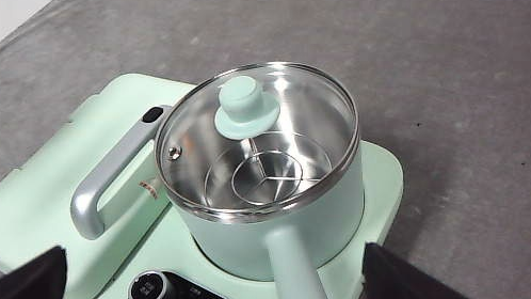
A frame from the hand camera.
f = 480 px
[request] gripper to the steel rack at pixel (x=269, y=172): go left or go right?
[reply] Right
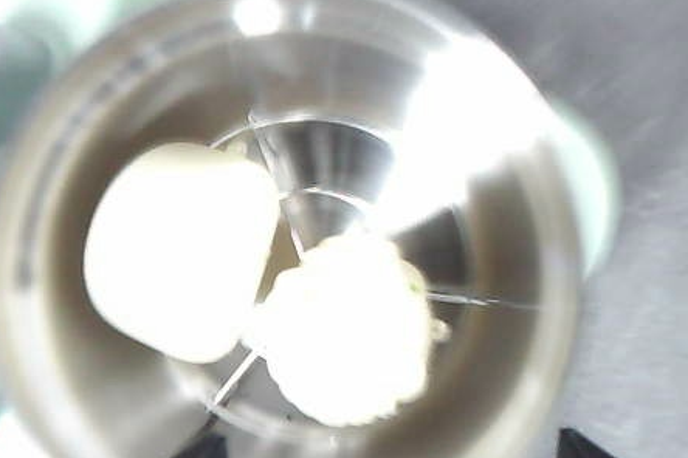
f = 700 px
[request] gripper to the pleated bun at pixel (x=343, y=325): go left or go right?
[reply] Left
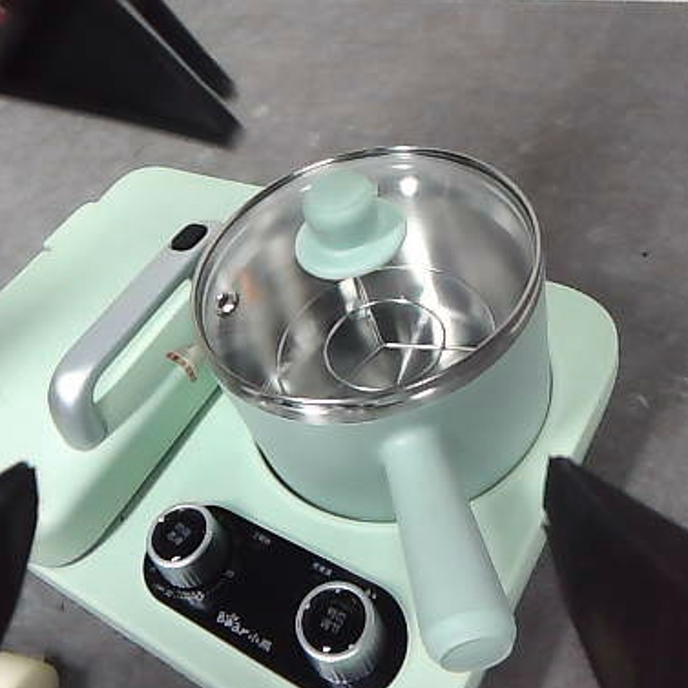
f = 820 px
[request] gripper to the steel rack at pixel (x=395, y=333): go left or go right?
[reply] Right
